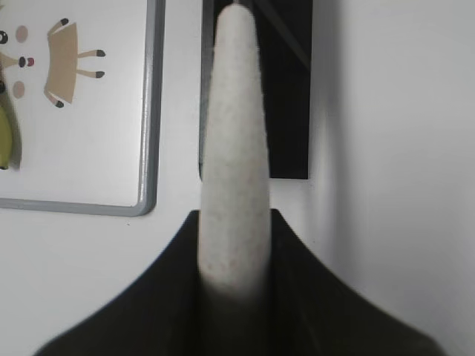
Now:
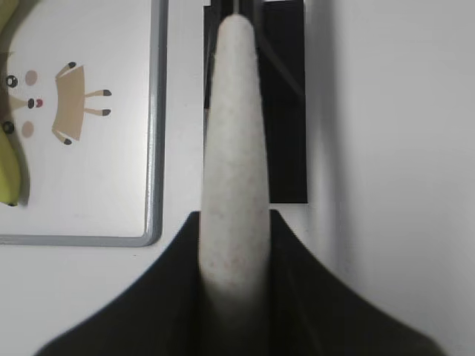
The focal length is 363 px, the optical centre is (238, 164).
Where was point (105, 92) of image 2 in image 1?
[98, 52]
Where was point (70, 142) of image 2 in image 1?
[62, 105]
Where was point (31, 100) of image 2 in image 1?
[22, 58]
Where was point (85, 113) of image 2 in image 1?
[78, 75]
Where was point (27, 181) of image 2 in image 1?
[18, 144]
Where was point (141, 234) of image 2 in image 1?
[134, 204]
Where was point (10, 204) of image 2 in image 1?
[1, 167]
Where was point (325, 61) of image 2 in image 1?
[337, 26]
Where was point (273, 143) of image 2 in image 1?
[275, 115]
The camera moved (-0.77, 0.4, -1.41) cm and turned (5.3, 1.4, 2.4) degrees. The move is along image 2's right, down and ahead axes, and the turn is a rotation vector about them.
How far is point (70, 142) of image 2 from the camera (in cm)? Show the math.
Match in image 1: (62, 105)
Lens distortion: small
Corrected for the turn = (62, 105) rotated by (-5.3, -1.4, -2.4) degrees = (51, 146)
Disparity in x = 51 - 70 = -19 px
Pixels from centre = 51 - 238 = -187 px
Depth = (focal length * move right - pixels from centre * move ahead) / disparity = (363 * (-0.77) - (-187) * (-1.41)) / (-19) = (-279.51 - 263.67) / (-19) = -543.18 / (-19) = 28.6 cm
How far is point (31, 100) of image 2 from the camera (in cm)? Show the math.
Match in image 1: (22, 58)
Lens distortion: small
Corrected for the turn = (22, 58) rotated by (-5.3, -1.4, -2.4) degrees = (11, 101)
Disparity in x = 11 - 31 = -20 px
Pixels from centre = 11 - 238 = -227 px
Depth = (focal length * move right - pixels from centre * move ahead) / disparity = (363 * (-0.77) - (-227) * (-1.41)) / (-20) = (-279.51 - 320.07) / (-20) = -599.58 / (-20) = 30.0 cm
